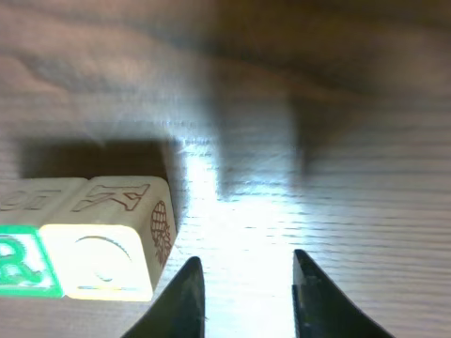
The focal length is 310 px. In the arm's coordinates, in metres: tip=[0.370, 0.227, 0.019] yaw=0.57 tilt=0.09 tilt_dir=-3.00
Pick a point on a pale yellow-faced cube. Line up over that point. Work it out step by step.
Pale yellow-faced cube: pixel (108, 235)
Going straight down, the gripper lands at: (244, 229)
Error right in the image ≈ -0.037 m
Error up in the image ≈ 0.017 m
Image right, in the arm's axes = (cos(yaw), sin(yaw)) = (cos(0.57), sin(0.57)) = (0.842, 0.540)
Image up, in the arm's axes = (-sin(yaw), cos(yaw)) = (-0.540, 0.842)
Move = error right · image right + error up · image up = -0.037 · (0.842, 0.540) + 0.017 · (-0.540, 0.842) = (-0.040, -0.006) m
New position = tip + move = (0.370, 0.227) + (-0.040, -0.006) = (0.330, 0.221) m
Length of the move = √((-0.040)² + (-0.006)²) = 0.040 m
Lined up before the move (within 0.02 m)? 0.040 ≥ 0.02, so no
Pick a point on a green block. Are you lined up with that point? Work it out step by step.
Green block: pixel (2, 249)
Going straight down, the gripper lands at: (244, 229)
Error right in the image ≈ -0.073 m
Error up in the image ≈ 0.009 m (measured parallel to the ground, though from here the point appears below the landing spot)
Image right, in the arm's axes = (cos(yaw), sin(yaw)) = (cos(0.57), sin(0.57)) = (0.842, 0.540)
Image up, in the arm's axes = (-sin(yaw), cos(yaw)) = (-0.540, 0.842)
Move = error right · image right + error up · image up = -0.073 · (0.842, 0.540) + 0.009 · (-0.540, 0.842) = (-0.066, -0.032) m
New position = tip + move = (0.370, 0.227) + (-0.066, -0.032) = (0.304, 0.195) m
Length of the move = √((-0.066)² + (-0.032)²) = 0.073 m
Lined up (within 0.02 m)? 0.073 ≥ 0.02, so no
